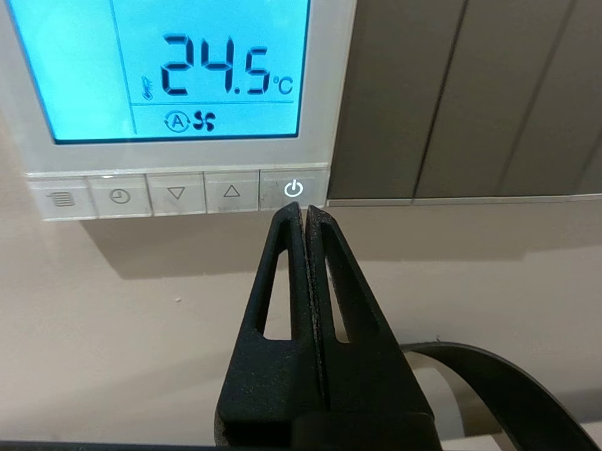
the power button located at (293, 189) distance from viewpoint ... 0.121m
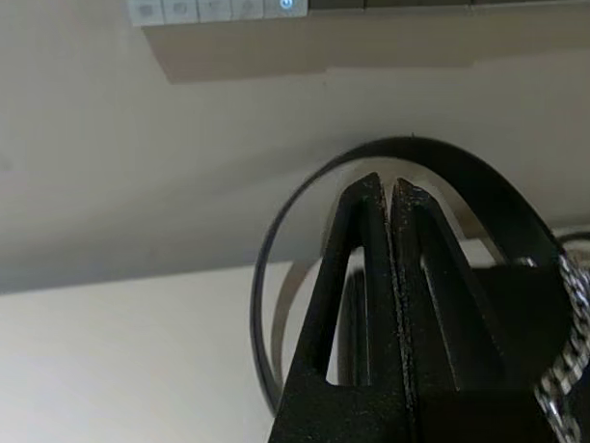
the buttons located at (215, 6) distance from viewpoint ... 0.298m
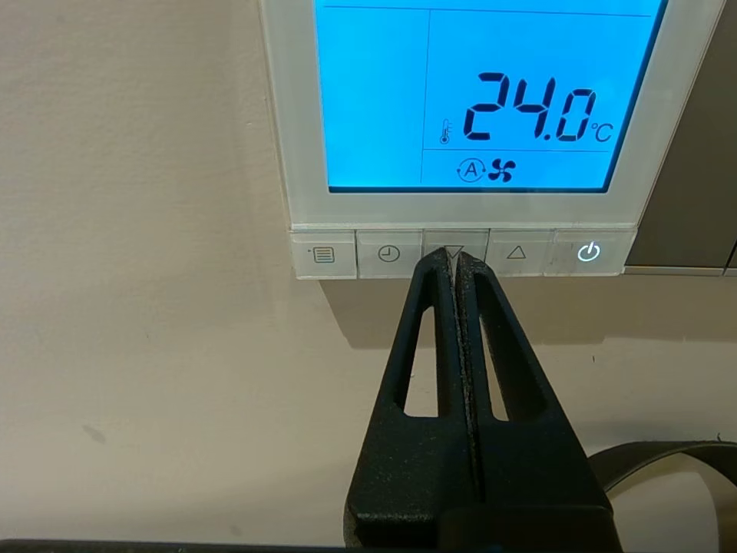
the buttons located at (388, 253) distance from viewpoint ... 0.121m
